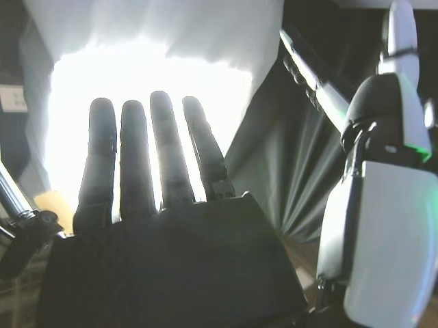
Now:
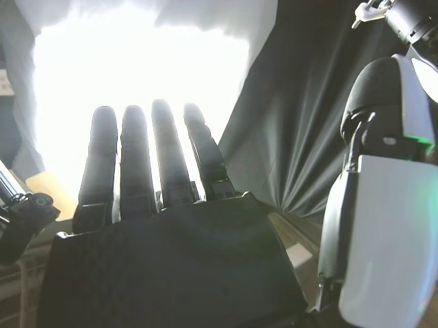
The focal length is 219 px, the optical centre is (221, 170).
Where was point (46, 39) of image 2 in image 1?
[64, 66]
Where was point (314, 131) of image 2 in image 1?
[314, 156]
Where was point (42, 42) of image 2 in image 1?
[60, 68]
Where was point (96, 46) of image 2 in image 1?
[110, 73]
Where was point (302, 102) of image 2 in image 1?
[302, 128]
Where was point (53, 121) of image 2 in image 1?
[62, 140]
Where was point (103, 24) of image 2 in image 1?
[118, 54]
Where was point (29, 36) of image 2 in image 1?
[48, 62]
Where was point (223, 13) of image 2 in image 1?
[229, 46]
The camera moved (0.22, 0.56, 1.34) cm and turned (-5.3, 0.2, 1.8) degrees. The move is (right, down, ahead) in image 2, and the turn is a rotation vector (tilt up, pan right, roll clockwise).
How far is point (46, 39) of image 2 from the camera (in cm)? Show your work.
Same point in image 1: (64, 66)
Lens distortion: too large to triangulate
Depth by eye ≈ 36.4 cm
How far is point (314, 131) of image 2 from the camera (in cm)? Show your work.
Same point in image 1: (314, 156)
Lens distortion: small
Corrected for the turn = (314, 156) rotated by (5.3, -0.2, -1.8) degrees = (313, 133)
Parallax in y = 133 − 131 = 2 px, too small to triangulate
Depth by eye ≈ 83.3 cm
